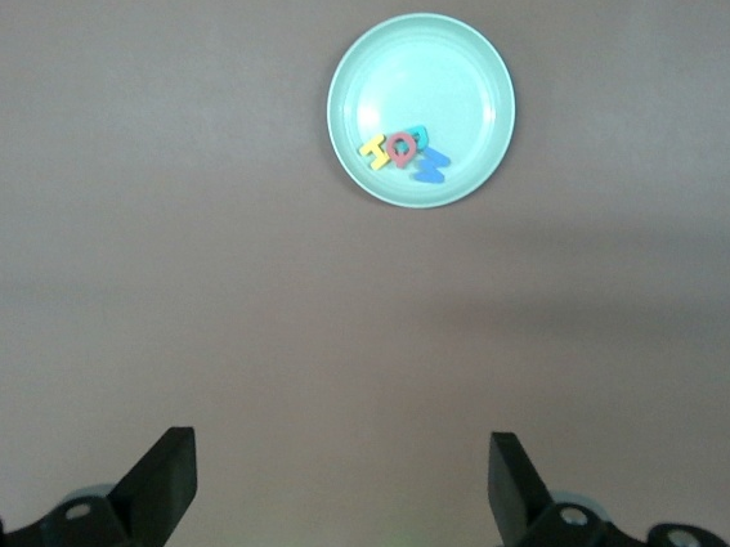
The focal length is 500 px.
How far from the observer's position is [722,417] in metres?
0.610

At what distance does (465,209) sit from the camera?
572 millimetres

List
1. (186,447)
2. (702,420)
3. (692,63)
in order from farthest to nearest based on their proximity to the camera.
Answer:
(702,420) → (692,63) → (186,447)

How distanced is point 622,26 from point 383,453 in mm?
571

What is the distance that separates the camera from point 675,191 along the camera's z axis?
1.818ft

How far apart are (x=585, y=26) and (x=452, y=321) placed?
0.356 meters

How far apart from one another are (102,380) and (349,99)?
1.538 feet

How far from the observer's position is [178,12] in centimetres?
54.3

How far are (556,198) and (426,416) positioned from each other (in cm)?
30.8

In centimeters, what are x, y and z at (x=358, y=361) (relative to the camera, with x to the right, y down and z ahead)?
(-0.8, 10.8, 62.0)

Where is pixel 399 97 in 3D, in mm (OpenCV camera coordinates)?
(39, -194, 546)

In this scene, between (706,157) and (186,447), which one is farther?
(706,157)

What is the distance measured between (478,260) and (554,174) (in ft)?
0.424

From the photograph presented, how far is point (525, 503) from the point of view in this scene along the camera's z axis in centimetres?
11.4

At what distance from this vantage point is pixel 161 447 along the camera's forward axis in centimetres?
13.6

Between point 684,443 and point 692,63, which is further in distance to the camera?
point 684,443

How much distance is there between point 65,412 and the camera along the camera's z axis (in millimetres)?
657

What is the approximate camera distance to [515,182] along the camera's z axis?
56.2 centimetres

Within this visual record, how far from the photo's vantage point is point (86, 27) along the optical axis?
552mm

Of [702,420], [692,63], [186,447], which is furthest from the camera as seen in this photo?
[702,420]

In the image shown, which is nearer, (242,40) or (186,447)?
(186,447)

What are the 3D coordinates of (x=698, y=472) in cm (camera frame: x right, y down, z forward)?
(42.7, 25.6, 62.7)

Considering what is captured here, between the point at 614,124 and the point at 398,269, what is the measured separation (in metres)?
0.291
